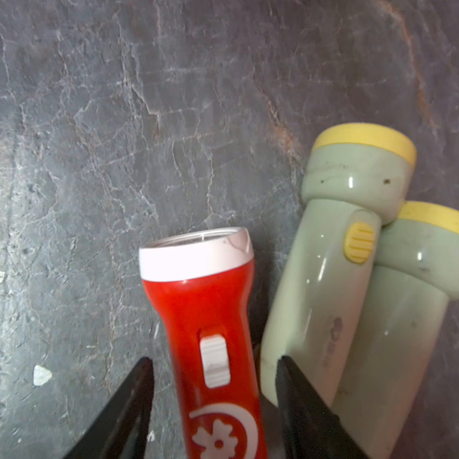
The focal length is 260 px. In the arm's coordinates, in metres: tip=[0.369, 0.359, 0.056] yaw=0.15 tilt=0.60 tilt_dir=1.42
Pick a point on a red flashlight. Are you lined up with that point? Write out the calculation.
Red flashlight: at (201, 310)
Where the gripper would land if it went straight down: (209, 369)
Offset right in the picture ≈ -0.004 m
Offset up in the picture ≈ 0.022 m
Picture right, in the arm's axes = (cos(yaw), sin(yaw)) = (cos(0.15), sin(0.15)) = (0.989, 0.149)
Picture up, in the arm's axes = (-sin(yaw), cos(yaw)) = (-0.149, 0.989)
Move = offset right * picture right + offset up * picture up = -0.004 * (0.989, 0.149) + 0.022 * (-0.149, 0.989) = (-0.007, 0.021) m
Target = tip + move = (0.369, 0.359) + (-0.007, 0.021) = (0.362, 0.380) m
Length of the move = sqrt((-0.007)^2 + 0.021^2) = 0.022 m
Lined up (within 0.02 m)? 0.022 >= 0.02, so no
